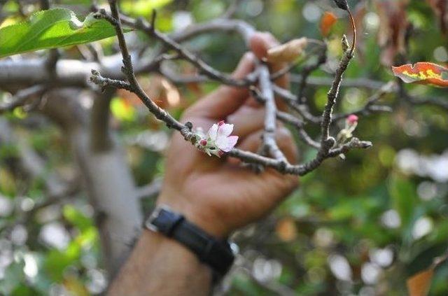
Query: How broad is the wristwatch? In centimetres, please. Round it. Spell it out.
Result: Two centimetres.
Query: Tell me how far into the scene the thin twig @ (269, 115) sits, measured from the camera. In centimetres, please. Round it. Spell it out.
Result: Sixty-seven centimetres.
Query: Report the point-to-point distance between the thin twig @ (269, 115) and the wristwatch @ (192, 238). In centimetres, please. Round it. Spell it out.
Result: Seventeen centimetres.
Query: distance from camera to the wristwatch? In centimetres, please. Round it. Spell it out.
Result: Eighty centimetres.
